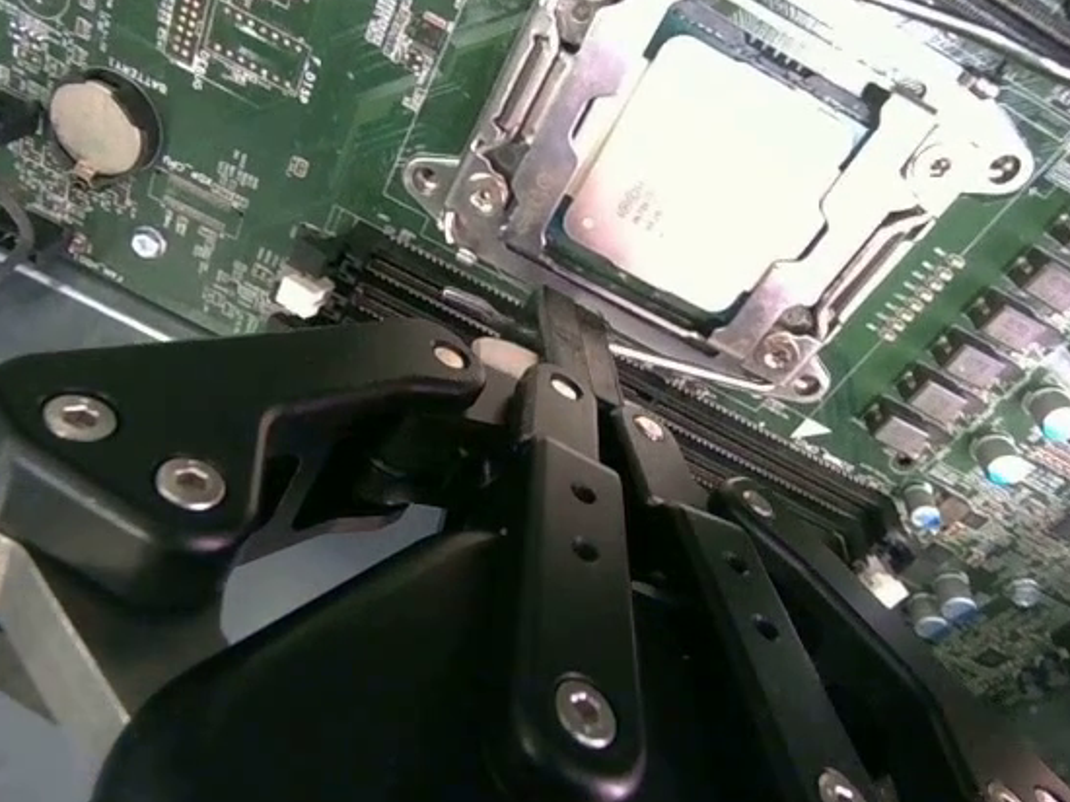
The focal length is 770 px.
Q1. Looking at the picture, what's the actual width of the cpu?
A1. Roughly 4.4 cm.

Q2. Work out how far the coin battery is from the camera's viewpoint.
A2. Roughly 16.1 cm.

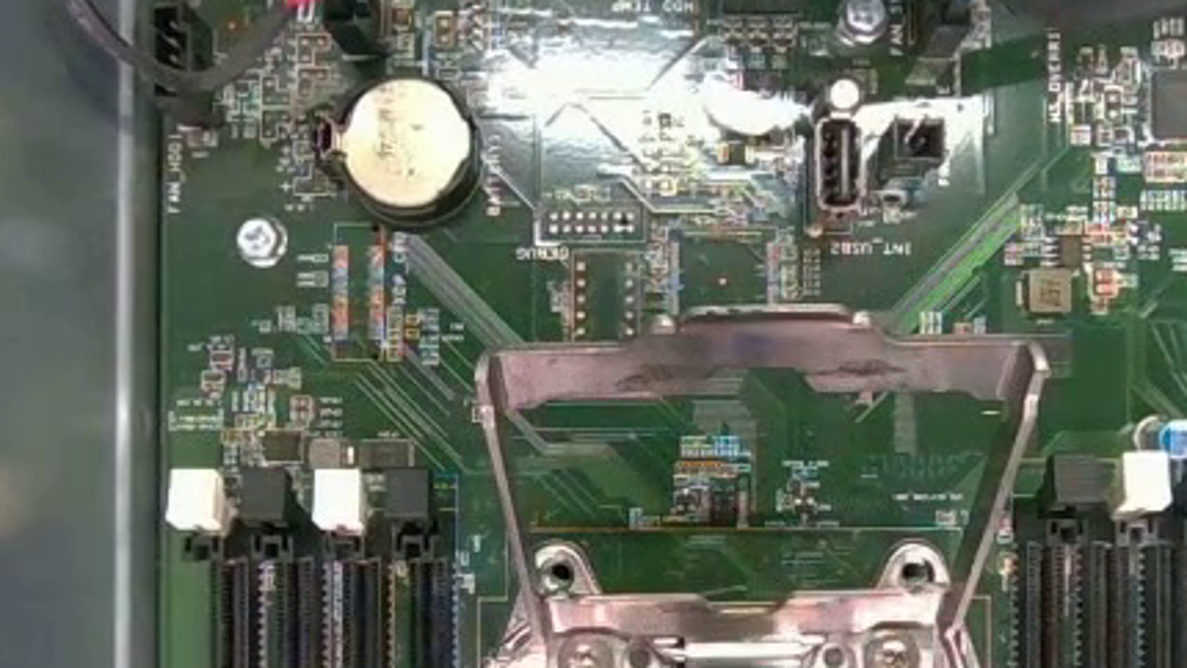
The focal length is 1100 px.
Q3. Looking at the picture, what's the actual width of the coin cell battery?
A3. Roughly 2.2 cm.

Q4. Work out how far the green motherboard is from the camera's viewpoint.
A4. Roughly 17.5 cm.

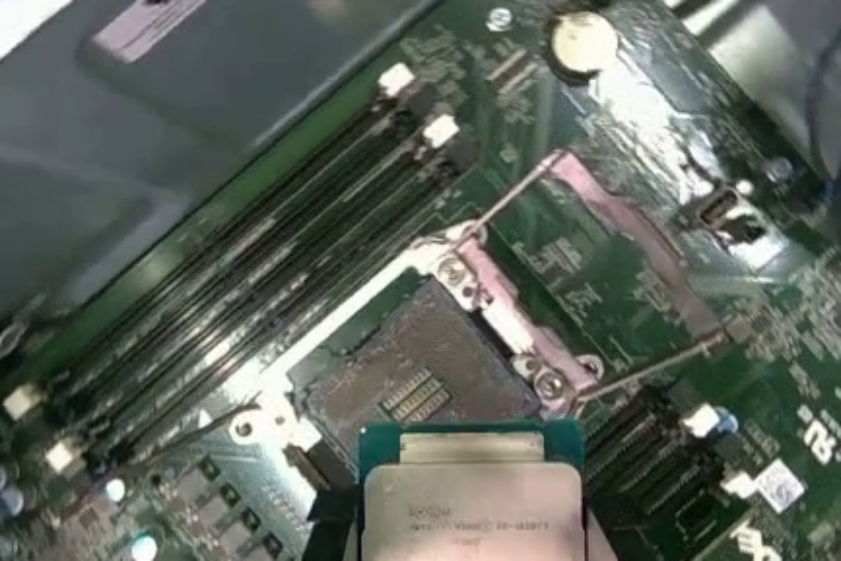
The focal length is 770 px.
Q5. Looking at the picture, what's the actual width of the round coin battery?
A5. Roughly 2.3 cm.

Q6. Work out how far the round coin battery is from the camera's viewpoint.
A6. Roughly 24.2 cm.

